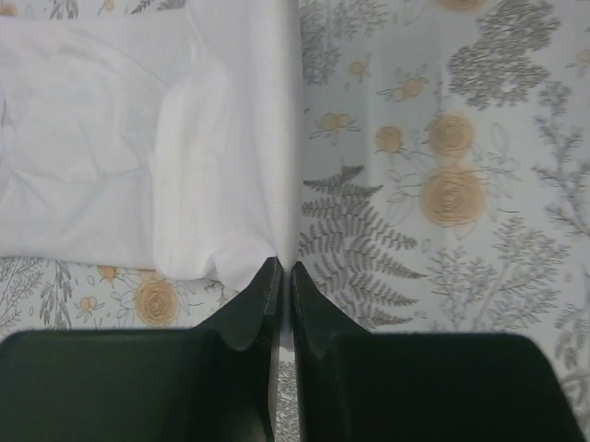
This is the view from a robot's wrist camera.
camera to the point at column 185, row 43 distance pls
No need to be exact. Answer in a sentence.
Along the camera's viewing axis, the point at column 185, row 43 is 29 cm out.
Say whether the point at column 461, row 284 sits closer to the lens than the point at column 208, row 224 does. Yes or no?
yes
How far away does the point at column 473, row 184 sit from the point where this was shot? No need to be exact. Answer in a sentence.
The point at column 473, row 184 is at a depth of 23 cm.
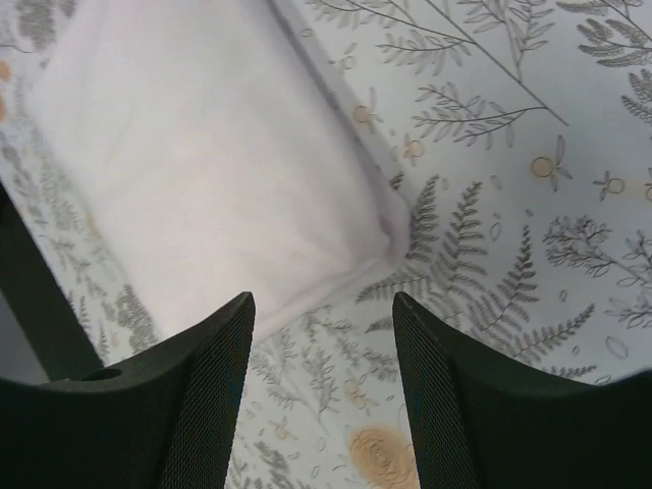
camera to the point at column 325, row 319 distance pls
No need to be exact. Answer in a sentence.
Along the camera's viewing axis, the point at column 325, row 319 is 24 cm out.
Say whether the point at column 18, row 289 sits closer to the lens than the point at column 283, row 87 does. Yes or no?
no
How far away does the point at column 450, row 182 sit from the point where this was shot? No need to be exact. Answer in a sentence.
The point at column 450, row 182 is at a depth of 19 cm.
